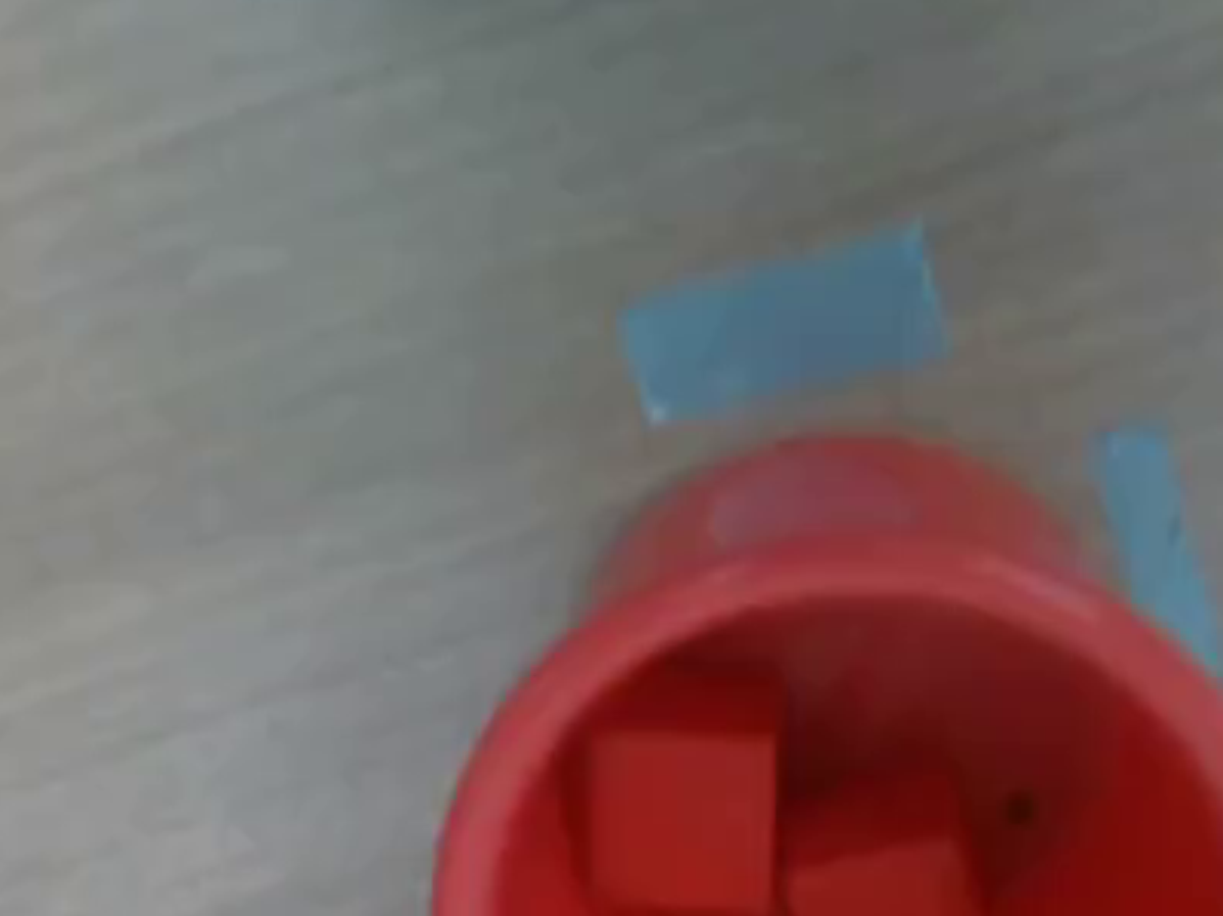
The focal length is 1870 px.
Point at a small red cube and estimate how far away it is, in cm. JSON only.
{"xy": [685, 752], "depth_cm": 24.9}
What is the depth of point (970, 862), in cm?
25.6
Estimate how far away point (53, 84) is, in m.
0.261
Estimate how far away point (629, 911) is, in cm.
26.1
